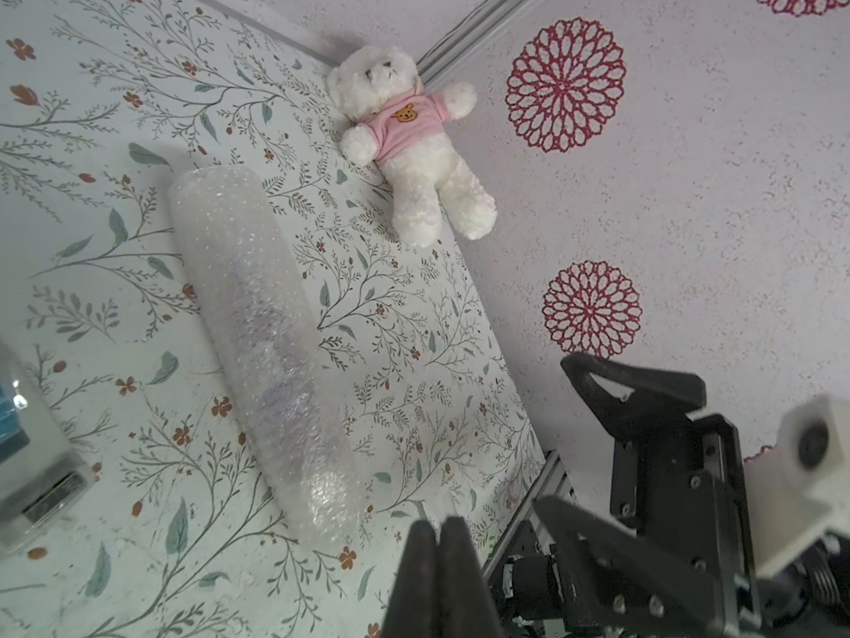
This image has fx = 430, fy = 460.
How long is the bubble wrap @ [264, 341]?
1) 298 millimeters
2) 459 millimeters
1
